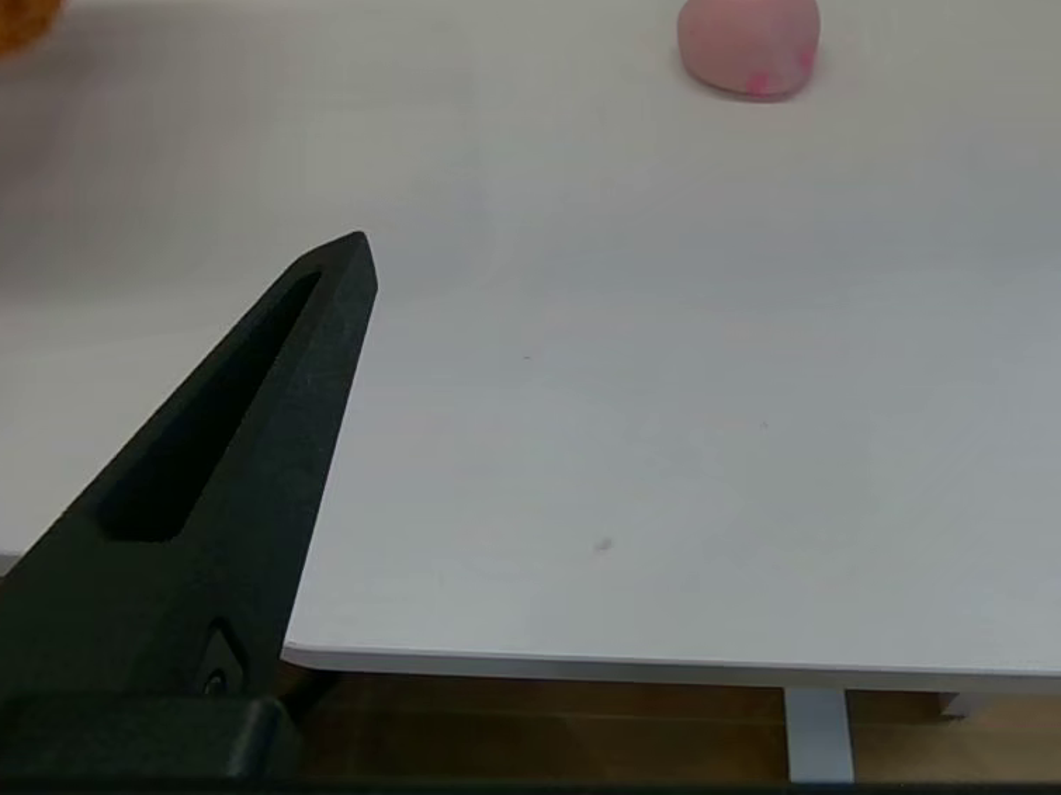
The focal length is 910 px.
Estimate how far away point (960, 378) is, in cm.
30.7
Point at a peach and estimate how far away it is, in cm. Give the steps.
Position in the image: (751, 30)
Edge pixels: (677, 20), (817, 40)
Span in the image = √((817 − 677)² + (40 − 20)²) = 141 px
Actual span ≈ 6.4 cm
Distance from the camera = focal length × actual span / span in the image = 910 × 6.4 / 141 = 41.3 cm
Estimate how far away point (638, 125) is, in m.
0.400
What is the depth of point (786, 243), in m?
0.349
